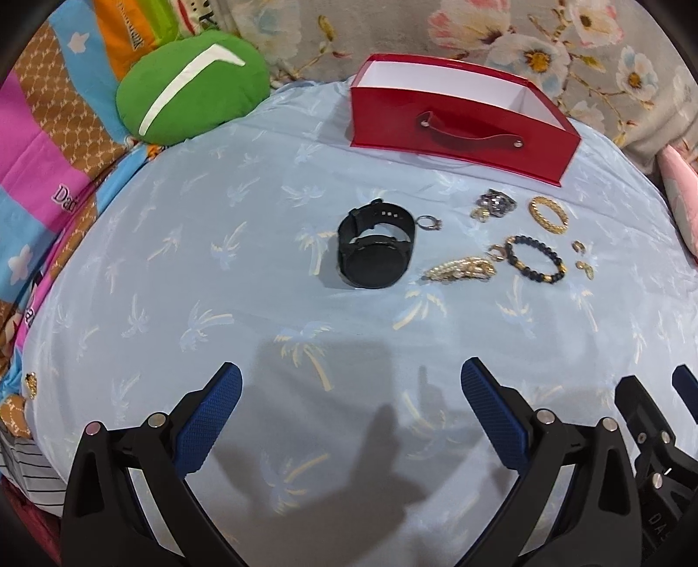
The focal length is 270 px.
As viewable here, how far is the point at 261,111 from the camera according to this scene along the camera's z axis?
457 millimetres

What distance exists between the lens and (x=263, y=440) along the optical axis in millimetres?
145

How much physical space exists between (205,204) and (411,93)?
0.926 feet

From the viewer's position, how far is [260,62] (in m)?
0.452

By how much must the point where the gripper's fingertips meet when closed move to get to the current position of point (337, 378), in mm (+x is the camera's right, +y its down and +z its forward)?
(-7, 27, 38)

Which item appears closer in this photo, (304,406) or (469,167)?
(304,406)

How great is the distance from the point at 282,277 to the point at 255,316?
40mm

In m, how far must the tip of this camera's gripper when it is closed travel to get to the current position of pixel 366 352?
0.050

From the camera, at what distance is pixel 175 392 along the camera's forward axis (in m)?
0.160

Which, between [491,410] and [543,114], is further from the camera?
[543,114]

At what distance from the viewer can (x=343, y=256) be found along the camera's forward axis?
0.189m

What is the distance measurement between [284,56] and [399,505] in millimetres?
773

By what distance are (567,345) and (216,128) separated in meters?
0.657

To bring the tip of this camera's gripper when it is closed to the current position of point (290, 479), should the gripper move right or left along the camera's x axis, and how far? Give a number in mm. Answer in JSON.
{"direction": "left", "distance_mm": 36}

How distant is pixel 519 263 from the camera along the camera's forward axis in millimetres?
208

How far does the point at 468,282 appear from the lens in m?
0.205

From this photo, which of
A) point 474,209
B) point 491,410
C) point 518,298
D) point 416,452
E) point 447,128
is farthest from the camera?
point 447,128

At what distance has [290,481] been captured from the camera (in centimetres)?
13.0

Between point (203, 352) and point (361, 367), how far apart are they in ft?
0.394

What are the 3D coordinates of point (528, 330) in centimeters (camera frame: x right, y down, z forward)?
(14.3, 3.7, 17.8)

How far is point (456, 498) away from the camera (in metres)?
0.117

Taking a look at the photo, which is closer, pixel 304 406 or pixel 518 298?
pixel 304 406

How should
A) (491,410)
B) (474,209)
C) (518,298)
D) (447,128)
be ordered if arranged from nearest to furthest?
1. (491,410)
2. (518,298)
3. (474,209)
4. (447,128)

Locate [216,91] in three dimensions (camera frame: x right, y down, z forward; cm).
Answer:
(-28.0, -40.7, 40.9)

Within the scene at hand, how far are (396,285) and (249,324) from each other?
117 mm

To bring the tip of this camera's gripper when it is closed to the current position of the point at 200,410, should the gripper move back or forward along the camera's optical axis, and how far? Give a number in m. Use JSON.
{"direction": "back", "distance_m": 0.059}

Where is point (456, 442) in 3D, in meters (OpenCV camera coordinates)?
(0.068, 0.100, 0.139)
